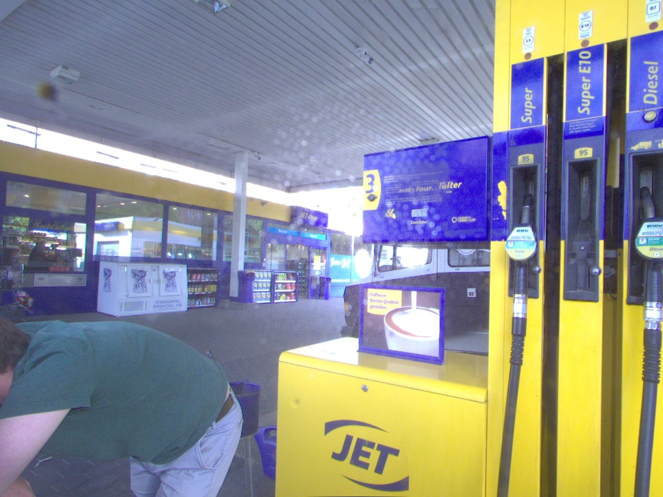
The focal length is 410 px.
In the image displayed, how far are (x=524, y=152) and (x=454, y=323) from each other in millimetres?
4531

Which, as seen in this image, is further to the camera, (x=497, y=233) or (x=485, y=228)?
(x=485, y=228)

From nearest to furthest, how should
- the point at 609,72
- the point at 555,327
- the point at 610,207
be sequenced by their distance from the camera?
the point at 610,207 < the point at 609,72 < the point at 555,327

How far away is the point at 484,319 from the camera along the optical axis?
5.08m

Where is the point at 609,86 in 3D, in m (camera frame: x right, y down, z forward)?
(0.86, -0.47, 1.19)

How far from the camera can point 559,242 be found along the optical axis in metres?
1.20

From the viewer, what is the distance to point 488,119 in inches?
45.2

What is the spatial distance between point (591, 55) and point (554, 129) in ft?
0.65

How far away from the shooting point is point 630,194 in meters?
1.02

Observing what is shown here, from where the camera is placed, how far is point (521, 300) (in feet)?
15.9

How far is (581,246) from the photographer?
1122 mm

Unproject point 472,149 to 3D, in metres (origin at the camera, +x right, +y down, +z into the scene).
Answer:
(0.45, -0.29, 1.23)

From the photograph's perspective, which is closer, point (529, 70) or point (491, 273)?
point (529, 70)

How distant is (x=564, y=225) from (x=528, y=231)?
1.05ft

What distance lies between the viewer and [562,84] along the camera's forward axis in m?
1.08

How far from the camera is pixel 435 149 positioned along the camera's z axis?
133 cm

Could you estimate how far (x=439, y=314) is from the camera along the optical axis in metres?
5.51

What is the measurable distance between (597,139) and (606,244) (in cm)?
34

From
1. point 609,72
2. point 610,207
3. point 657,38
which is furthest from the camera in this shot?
point 609,72

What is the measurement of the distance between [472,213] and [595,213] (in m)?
0.40

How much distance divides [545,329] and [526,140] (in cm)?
423

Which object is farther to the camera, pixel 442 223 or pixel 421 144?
pixel 421 144

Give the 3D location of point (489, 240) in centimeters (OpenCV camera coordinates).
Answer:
(50, -2, 122)
